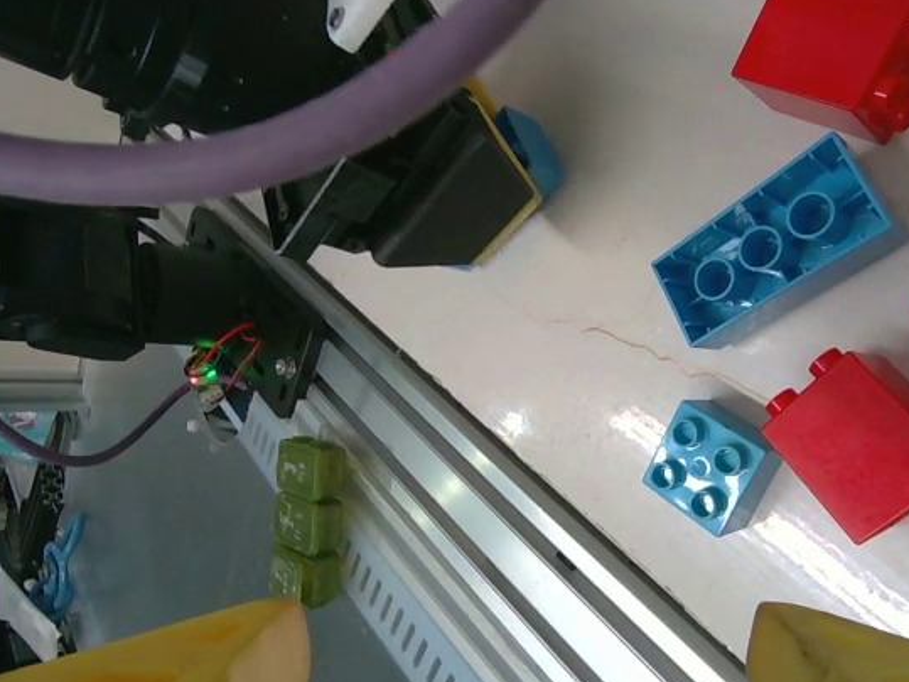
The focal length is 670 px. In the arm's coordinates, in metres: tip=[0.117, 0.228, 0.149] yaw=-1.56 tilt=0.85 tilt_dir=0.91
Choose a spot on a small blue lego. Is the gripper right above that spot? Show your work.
Small blue lego: pixel (709, 468)
Where the gripper would land: (835, 515)
Offset right in the picture ≈ -0.031 m
Offset up in the picture ≈ 0.013 m
Picture right, in the arm's axes = (cos(yaw), sin(yaw)) = (cos(-1.56), sin(-1.56)) = (0.011, -1.000)
Picture up, in the arm's axes = (-sin(yaw), cos(yaw)) = (1.000, 0.011)
Move = offset right × picture right + offset up × picture up = -0.031 × (0.011, -1.000) + 0.013 × (1.000, 0.011) = (0.013, 0.031) m
Goal = tip + move = (0.117, 0.228) + (0.013, 0.031) = (0.130, 0.259) m
Length of the move = √(0.013² + 0.031²) = 0.034 m
Lined up (within 0.02 m)? 0.034 ≥ 0.02, so no
